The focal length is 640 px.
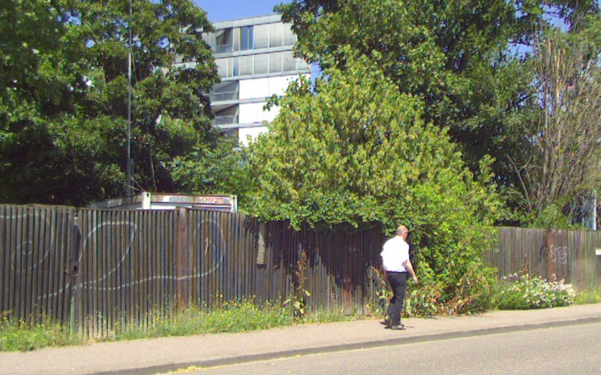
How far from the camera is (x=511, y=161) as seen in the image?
2220 centimetres

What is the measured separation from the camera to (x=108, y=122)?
28.4 meters

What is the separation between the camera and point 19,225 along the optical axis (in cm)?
906

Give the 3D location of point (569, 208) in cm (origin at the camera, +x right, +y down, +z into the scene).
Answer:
(917, 71, 2249)

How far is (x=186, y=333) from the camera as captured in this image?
10.1 m

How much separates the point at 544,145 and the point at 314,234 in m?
10.9

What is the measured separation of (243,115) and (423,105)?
59955 millimetres

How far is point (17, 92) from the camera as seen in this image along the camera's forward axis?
1091 inches

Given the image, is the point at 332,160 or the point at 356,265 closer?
the point at 356,265

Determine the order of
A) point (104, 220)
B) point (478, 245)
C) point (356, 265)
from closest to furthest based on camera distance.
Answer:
point (104, 220), point (356, 265), point (478, 245)

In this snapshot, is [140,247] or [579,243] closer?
[140,247]

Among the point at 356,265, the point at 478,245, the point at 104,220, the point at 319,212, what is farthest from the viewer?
the point at 478,245

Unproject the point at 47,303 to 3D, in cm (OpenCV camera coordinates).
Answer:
(-385, 169, 939)

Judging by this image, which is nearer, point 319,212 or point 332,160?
point 319,212

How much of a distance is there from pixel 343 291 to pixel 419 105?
9953mm

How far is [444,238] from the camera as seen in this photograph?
15.6 metres

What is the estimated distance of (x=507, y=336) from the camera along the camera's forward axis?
10916 mm

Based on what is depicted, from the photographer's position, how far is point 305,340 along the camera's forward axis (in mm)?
9522

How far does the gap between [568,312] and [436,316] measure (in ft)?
11.3

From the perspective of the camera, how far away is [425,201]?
14.7 metres

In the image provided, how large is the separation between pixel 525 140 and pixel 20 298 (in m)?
18.1

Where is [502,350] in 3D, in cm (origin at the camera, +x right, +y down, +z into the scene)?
(297, 232, 951)

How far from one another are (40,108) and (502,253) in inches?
811
